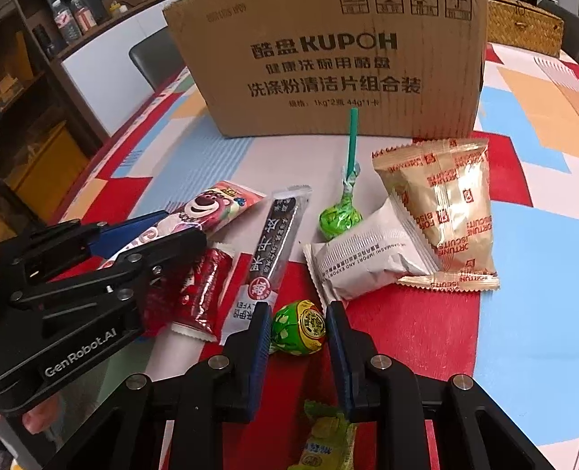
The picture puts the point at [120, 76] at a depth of 796 mm.
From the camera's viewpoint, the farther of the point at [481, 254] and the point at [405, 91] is the point at [405, 91].
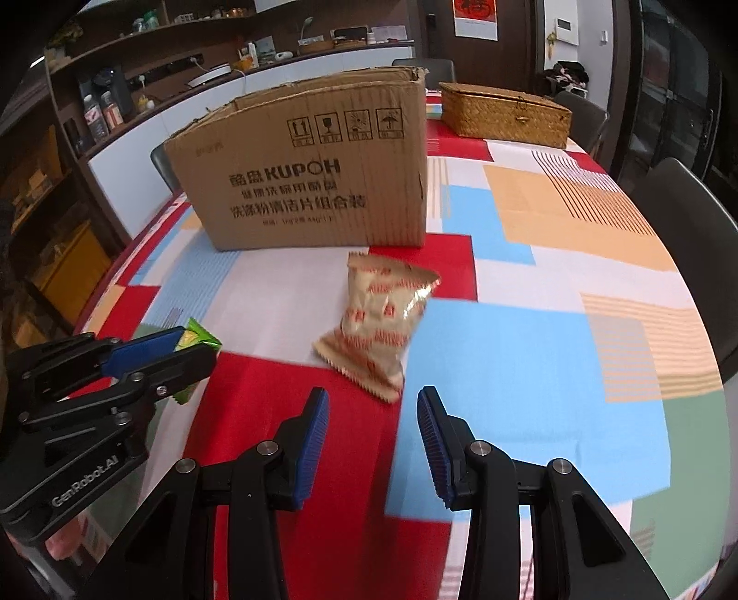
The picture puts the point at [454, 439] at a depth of 82 mm.
